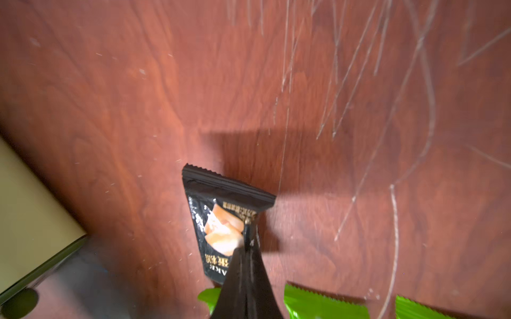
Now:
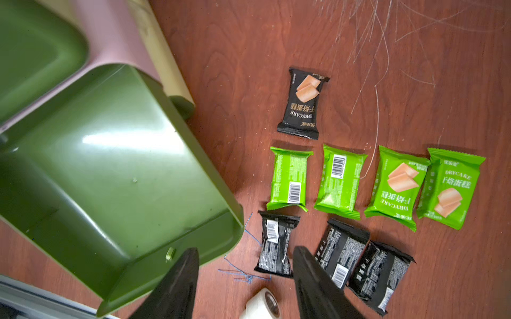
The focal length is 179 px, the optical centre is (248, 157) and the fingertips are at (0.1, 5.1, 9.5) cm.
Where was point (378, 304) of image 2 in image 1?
out of view
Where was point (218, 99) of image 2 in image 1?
[113, 211]
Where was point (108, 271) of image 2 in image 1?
out of view
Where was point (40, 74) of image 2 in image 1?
out of view
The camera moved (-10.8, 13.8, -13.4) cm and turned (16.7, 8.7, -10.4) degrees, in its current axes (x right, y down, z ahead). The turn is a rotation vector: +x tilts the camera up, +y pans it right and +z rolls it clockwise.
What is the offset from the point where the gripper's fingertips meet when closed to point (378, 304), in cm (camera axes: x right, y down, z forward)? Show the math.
Match in image 1: out of view, so can't triangulate
Depth: about 20.3 cm
Right of the camera: about 14.8 cm
Down from the camera: about 15.6 cm
From the fingertips = (right, down, depth) - fingertips = (14.8, 15.6, 20.3) - (0.1, 5.1, 9.5) = (14.7, 10.5, 10.8) cm
Between the fingers? no
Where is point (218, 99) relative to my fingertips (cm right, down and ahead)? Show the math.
Match in image 1: (113, 211)
Lens distortion: small
With the camera's turn undone = (113, 211) rotated by (-16.7, -8.7, 10.4) degrees = (24, 252)
Shift in x = 24 - 218 = -194 px
Pixels from centre = 24 - 248 = -224 px
Depth = (focal length * move right - pixels from centre * move ahead) / shift = (179 * (-10.8) - (-224) * (-13.4)) / (-194) = (-1933.2 - 3001.6) / (-194) = -4934.8 / (-194) = 25.4 cm
Right of the camera: about -4.2 cm
Down from the camera: about -7.7 cm
From the fingertips = (right, down, depth) - fingertips = (-4.2, -7.7, 25.4) - (0.1, 5.1, 9.5) = (-4.3, -12.8, 15.9) cm
Between the fingers? no
